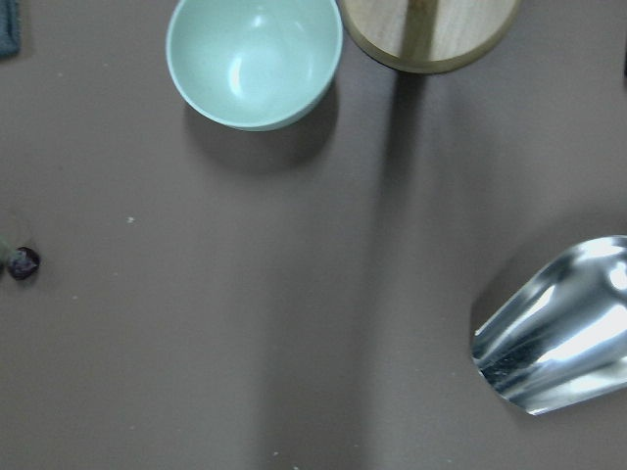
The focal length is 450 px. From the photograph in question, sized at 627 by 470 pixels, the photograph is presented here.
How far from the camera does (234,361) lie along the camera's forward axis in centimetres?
36.9

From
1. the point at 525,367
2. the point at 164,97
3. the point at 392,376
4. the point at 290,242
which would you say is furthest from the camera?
the point at 164,97

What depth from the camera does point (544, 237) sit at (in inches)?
13.61

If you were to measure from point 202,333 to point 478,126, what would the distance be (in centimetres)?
28.0

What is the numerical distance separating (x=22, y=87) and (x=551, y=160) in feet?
1.55

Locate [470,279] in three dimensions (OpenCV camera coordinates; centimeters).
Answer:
(12.1, 3.6, 35.0)

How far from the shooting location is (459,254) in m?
0.35

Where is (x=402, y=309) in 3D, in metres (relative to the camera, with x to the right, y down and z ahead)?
(0.068, 0.060, 0.355)

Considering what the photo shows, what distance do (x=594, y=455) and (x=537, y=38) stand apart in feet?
1.05

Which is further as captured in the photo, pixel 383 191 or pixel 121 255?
pixel 121 255

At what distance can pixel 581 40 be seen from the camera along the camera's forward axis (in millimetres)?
357

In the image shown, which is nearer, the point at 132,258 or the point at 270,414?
the point at 270,414

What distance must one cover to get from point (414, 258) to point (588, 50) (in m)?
0.21

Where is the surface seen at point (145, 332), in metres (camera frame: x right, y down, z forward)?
(-0.143, 0.084, 0.383)

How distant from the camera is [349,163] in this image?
0.37 meters

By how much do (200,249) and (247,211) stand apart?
5.1cm

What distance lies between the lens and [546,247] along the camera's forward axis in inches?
13.58

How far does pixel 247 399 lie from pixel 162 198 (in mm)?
184

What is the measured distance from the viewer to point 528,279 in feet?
1.13

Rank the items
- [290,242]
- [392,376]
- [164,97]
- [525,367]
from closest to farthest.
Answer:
[525,367], [392,376], [290,242], [164,97]

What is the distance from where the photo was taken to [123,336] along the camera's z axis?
38.5cm

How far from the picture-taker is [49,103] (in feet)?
1.37

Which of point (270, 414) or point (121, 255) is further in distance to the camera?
point (121, 255)
